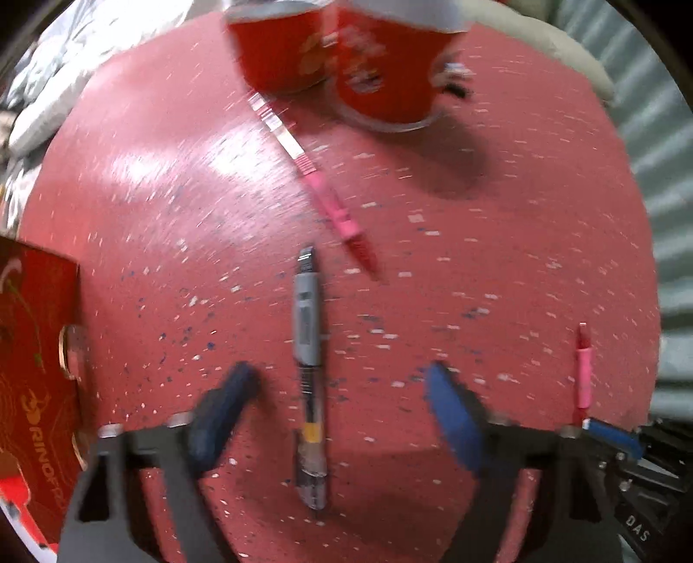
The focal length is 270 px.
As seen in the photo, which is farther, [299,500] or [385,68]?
[299,500]

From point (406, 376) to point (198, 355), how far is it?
103 millimetres

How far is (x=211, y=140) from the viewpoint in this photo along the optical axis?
13.2 cm

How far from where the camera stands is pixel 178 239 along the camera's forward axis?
125 mm

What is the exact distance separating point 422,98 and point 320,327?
0.13m

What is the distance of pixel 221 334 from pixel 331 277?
6.1 cm

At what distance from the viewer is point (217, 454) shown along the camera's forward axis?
66mm

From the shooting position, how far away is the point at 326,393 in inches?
4.65

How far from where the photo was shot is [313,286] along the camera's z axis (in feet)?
0.39

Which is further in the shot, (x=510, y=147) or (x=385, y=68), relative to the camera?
(x=510, y=147)

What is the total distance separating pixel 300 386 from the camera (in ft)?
0.39

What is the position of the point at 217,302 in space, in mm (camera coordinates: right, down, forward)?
(-61, 4, 122)

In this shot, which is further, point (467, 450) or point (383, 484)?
point (383, 484)

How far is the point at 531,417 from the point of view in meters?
0.12

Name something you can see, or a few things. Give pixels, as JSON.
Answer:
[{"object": "grey-gripped clear pen", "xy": [309, 347]}]

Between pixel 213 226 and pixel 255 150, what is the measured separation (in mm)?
50

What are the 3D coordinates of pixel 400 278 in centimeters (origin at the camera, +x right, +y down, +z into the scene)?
(2.9, -0.8, 12.4)

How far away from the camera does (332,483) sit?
113 millimetres
